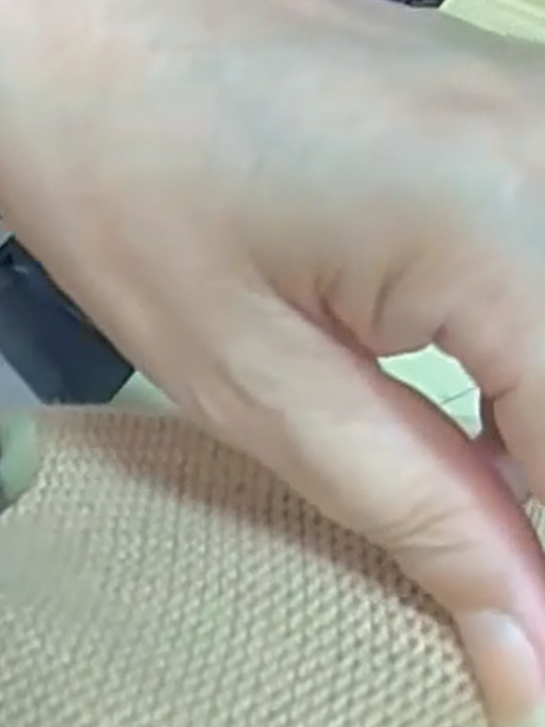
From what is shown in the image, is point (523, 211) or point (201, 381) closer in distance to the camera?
point (523, 211)

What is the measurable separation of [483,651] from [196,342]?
5.4cm

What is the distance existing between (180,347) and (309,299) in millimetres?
18

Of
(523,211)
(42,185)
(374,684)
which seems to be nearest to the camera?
(523,211)

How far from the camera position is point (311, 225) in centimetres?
11.9

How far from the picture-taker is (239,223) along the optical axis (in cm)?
12.2

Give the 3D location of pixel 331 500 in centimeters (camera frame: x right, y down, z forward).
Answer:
(0.7, 1.7, 14.0)

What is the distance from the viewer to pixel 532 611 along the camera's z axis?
140 millimetres

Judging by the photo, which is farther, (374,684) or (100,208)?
(374,684)

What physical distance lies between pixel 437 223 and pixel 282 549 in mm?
60

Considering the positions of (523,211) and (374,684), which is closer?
(523,211)

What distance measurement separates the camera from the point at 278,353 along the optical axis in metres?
0.13

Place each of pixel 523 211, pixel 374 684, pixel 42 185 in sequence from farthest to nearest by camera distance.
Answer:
pixel 374 684 > pixel 42 185 > pixel 523 211

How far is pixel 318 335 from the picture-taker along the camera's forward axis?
5.16 inches

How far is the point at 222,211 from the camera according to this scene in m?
0.12

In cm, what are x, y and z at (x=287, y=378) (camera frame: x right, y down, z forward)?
(0.2, 0.2, 13.3)

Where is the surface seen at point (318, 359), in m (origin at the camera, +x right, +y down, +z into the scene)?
(0.006, -0.001, 0.133)

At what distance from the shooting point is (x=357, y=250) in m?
0.12

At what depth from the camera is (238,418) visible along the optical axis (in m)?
0.14

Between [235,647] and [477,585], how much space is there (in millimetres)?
34

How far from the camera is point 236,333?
0.427 ft

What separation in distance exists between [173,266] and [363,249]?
24 mm
